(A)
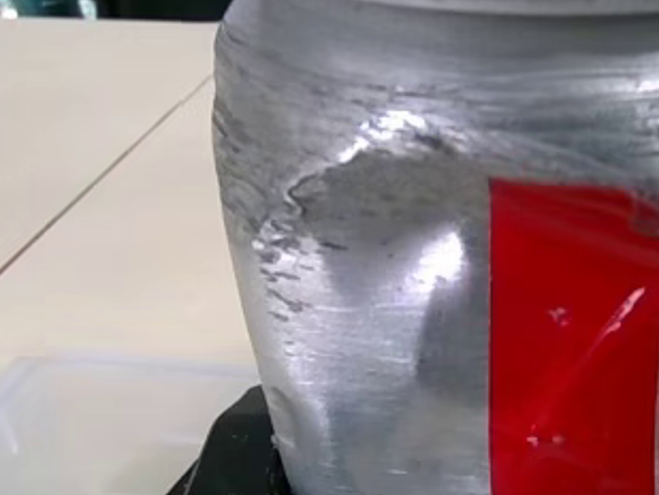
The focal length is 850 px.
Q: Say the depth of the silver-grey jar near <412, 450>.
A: 60 millimeters.
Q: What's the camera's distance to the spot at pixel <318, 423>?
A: 63 millimeters.
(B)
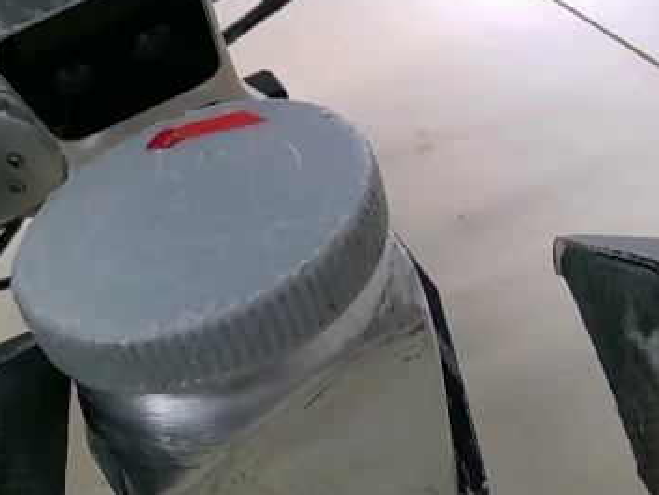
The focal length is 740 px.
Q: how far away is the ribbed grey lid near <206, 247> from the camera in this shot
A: 81 millimeters.
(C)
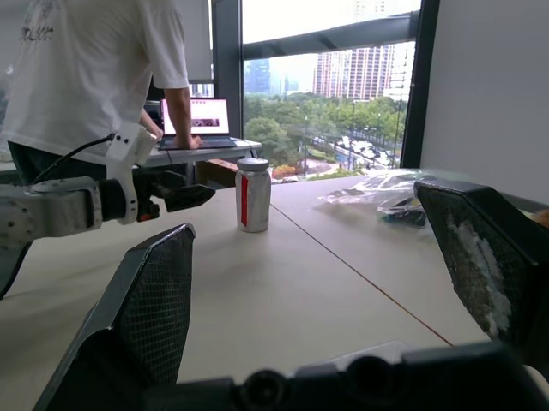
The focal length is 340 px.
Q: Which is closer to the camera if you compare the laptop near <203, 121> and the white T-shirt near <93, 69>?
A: The white T-shirt.
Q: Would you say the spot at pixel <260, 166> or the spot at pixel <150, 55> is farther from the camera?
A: The spot at pixel <150, 55>.
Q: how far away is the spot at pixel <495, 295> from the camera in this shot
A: 67 millimeters.
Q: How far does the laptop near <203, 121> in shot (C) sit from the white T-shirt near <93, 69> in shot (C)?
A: 704 millimeters.
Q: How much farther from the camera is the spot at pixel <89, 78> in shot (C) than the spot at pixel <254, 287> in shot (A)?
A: 842 millimeters.
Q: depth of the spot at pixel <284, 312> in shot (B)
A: 74 millimeters.
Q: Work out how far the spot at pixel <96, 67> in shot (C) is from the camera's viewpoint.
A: 910 millimeters.
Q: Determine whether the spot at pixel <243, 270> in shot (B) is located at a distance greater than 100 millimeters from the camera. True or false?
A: False.
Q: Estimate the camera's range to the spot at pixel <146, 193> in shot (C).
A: 392 millimeters.
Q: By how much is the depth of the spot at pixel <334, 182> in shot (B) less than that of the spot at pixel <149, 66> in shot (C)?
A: 903 millimeters.
